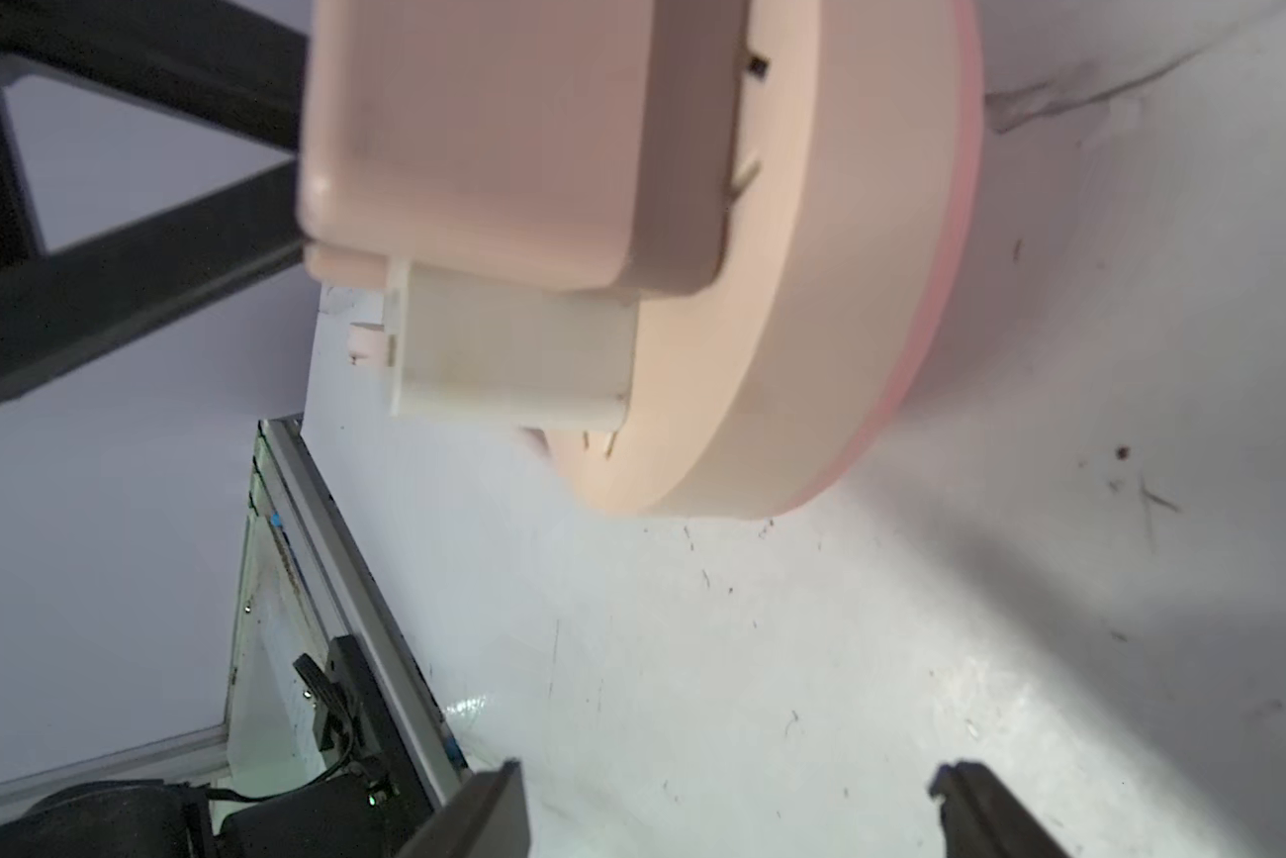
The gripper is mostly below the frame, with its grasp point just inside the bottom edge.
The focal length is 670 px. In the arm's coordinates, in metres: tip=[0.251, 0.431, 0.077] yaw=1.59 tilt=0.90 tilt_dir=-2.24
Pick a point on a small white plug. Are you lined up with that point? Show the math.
Small white plug: pixel (512, 347)
Spot straight below the gripper: (922, 703)
Error right in the image ≈ -0.023 m
Error up in the image ≈ 0.061 m
Image right, in the arm's axes = (cos(yaw), sin(yaw)) = (cos(1.59), sin(1.59)) = (-0.019, 1.000)
Image up, in the arm's axes = (-sin(yaw), cos(yaw)) = (-1.000, -0.019)
Move = error right × image right + error up × image up = -0.023 × (-0.019, 1.000) + 0.061 × (-1.000, -0.019) = (-0.061, -0.024) m
New position = tip + move = (0.251, 0.431) + (-0.061, -0.024) = (0.190, 0.407) m
Length of the move = √((-0.061)² + (-0.024)²) = 0.066 m
Lined up (within 0.02 m)? 0.066 ≥ 0.02, so no
